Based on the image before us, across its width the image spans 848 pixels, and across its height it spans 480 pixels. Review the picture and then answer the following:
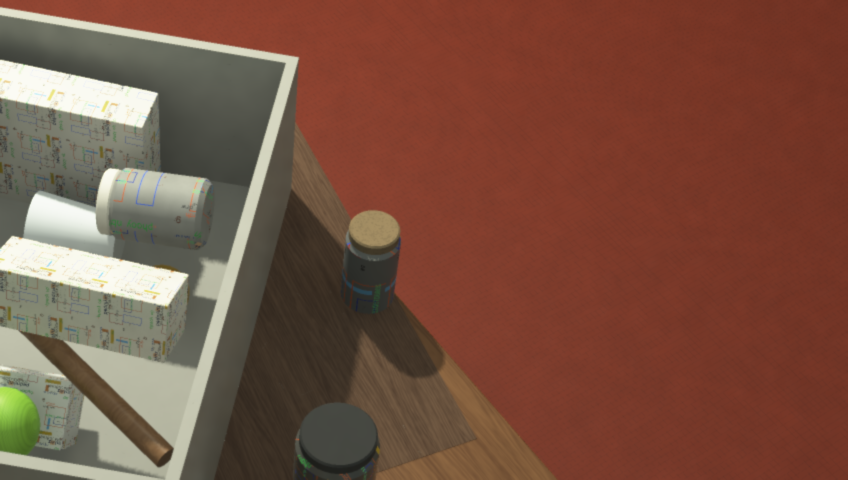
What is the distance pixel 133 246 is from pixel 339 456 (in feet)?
1.564

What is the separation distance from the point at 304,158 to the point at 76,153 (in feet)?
1.022

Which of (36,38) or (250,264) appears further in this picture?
(36,38)

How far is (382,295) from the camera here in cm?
187.9

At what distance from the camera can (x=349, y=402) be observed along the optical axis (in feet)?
5.963

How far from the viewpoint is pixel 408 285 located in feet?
9.095

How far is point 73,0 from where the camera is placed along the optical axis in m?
3.169

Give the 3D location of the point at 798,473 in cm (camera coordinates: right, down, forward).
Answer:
(60.0, 37.4, 259.3)

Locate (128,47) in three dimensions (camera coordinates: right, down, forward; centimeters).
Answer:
(-34.1, -22.2, 187.0)

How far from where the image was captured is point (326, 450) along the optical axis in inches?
62.86

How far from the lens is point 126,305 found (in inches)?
63.24

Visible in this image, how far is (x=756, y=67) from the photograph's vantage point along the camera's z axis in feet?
10.637

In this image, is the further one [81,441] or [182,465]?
[81,441]

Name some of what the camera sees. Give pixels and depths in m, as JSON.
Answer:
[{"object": "box", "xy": [91, 299], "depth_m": 1.611}]

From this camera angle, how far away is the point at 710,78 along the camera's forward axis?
3.206 meters

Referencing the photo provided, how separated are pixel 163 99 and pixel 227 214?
163 mm

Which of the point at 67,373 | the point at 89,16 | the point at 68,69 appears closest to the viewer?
the point at 67,373

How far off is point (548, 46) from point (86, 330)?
1761mm
